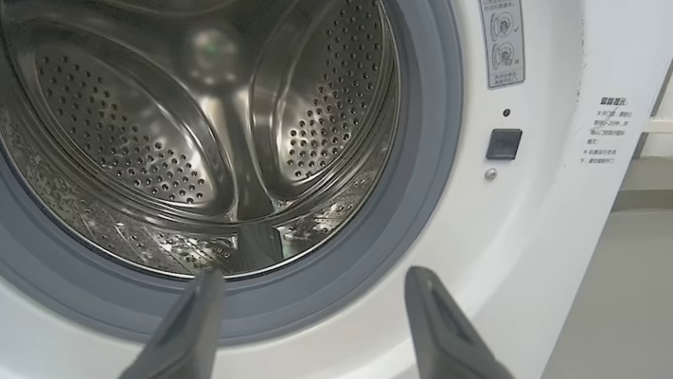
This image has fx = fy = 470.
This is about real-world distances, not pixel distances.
Query: Tell me the distance between the point at <403, 373> and the point at <162, 303>. A rough figure will do. Use a full sentence.
Result: The vector from the point at <403, 373> to the point at <162, 303> has a length of 8 inches.
Query: How much distance separates the camera from the point at <506, 38>? A rough figure will do. Use a full sentence.
Result: The distance between the lens and the point at <506, 38> is 12 inches.
Query: Find the real distance, not the image one, between the point at <585, 233> and the point at <655, 352>. A rough figure will do. Use a full sentence.
Result: Going straight from the point at <585, 233> to the point at <655, 352> covers 26 inches.
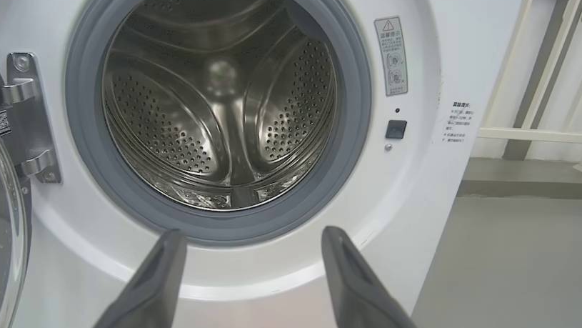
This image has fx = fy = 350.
Query: Tell me the distance between the chrome hinge located at <28, 118> and the point at <510, 125>. A rough figure will do. Use a full sentence.
Result: The vector from the chrome hinge located at <28, 118> to the point at <510, 125> has a length of 67 inches.
Query: How much distance separates the camera from the chrome hinge located at <28, 118>? A rough figure will do. Use a full sentence.
Result: The distance between the lens and the chrome hinge located at <28, 118> is 13 inches.
Query: Find the real distance, not the image one, between the point at <73, 58> and the point at <490, 271>. A rough figure will do. Use a full sentence.
Result: Going straight from the point at <73, 58> to the point at <490, 271> covers 42 inches.
